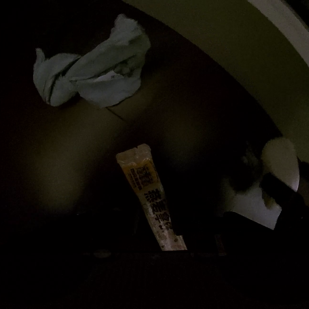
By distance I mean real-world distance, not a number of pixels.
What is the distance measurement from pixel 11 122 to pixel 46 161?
8.2 cm

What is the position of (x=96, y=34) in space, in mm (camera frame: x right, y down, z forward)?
(-76, -154, 177)

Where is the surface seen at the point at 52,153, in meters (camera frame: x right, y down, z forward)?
(-0.125, -0.003, 0.189)

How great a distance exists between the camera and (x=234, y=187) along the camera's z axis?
0.213 meters

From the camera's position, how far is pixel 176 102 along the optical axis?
0.645ft

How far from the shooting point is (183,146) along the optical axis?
0.663 ft

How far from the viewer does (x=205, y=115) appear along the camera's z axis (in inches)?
7.92

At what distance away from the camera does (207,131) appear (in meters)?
0.203

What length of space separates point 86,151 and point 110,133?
3.5 centimetres

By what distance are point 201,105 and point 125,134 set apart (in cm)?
9.6

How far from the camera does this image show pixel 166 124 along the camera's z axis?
0.198 metres

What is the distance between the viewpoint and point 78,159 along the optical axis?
7.57 inches

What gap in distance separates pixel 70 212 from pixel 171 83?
20.2cm

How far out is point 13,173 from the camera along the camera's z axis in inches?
7.22

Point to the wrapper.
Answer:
[154,197]
